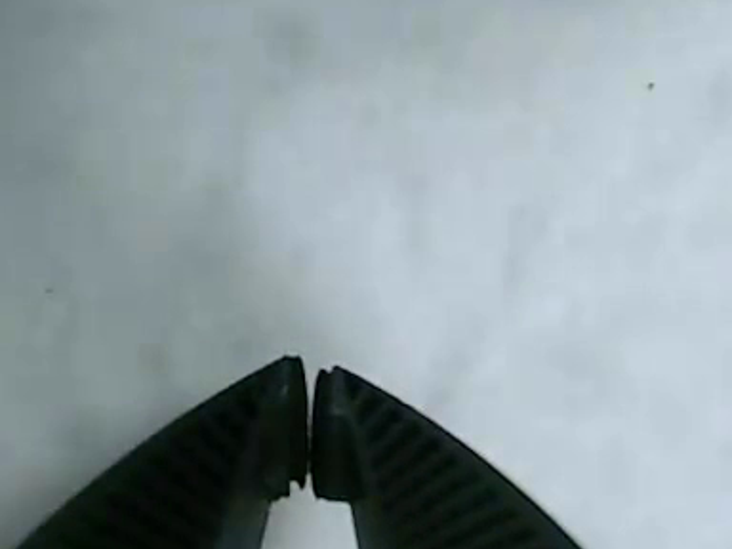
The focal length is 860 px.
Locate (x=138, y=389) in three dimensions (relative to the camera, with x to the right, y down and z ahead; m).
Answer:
(-0.037, 0.019, 0.139)

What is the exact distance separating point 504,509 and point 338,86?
0.07 metres

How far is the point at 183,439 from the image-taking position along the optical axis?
11.3 centimetres

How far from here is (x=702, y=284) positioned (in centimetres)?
14.3

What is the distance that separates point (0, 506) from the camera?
136mm

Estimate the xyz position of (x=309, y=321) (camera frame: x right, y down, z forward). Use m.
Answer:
(-0.009, 0.008, 0.141)

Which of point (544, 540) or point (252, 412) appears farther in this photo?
point (252, 412)

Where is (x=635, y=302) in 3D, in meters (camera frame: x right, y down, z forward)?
(0.044, 0.004, 0.143)

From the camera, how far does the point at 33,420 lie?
0.14 metres

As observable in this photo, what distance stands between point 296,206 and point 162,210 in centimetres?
2.2

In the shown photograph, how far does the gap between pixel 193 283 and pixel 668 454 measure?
0.266ft

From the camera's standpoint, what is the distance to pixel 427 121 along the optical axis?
144mm

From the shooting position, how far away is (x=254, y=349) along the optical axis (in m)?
0.14

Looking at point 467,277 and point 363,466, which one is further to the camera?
point 467,277

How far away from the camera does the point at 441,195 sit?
143 mm

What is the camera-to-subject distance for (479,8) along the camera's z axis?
146 millimetres

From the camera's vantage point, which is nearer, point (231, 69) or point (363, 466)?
point (363, 466)

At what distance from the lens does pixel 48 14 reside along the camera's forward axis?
0.14 metres

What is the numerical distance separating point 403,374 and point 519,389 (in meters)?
0.02

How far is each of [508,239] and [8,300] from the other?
8.2cm

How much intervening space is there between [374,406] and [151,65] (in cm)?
6.8
